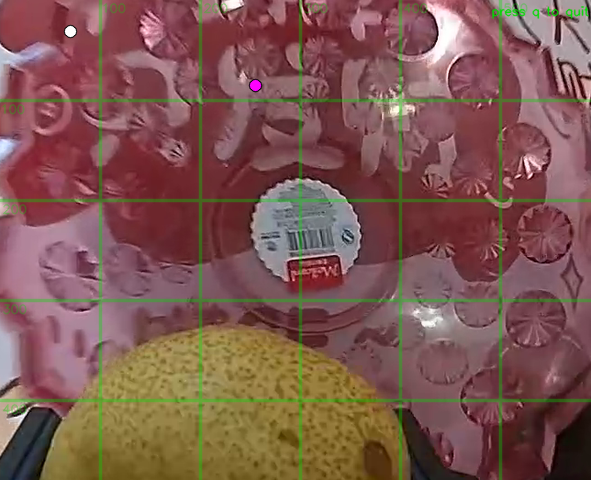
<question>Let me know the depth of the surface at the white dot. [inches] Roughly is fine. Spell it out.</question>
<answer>eight inches</answer>
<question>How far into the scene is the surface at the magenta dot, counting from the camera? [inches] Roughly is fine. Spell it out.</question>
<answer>eleven inches</answer>
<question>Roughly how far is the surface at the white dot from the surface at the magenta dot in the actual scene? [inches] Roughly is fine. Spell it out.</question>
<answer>four inches</answer>
